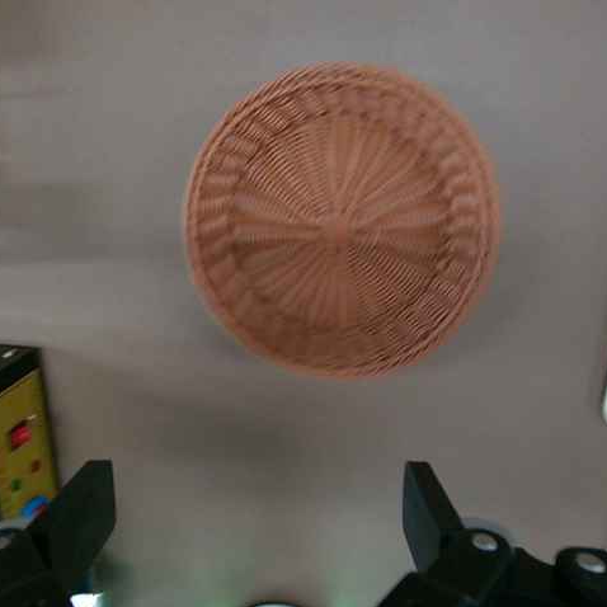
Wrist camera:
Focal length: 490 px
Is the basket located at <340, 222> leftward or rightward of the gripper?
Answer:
Confirmed: right.
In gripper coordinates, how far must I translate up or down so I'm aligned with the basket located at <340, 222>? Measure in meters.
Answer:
Go 0.085 meters up.
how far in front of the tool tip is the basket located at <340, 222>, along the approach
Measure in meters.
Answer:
0.353 meters forward.
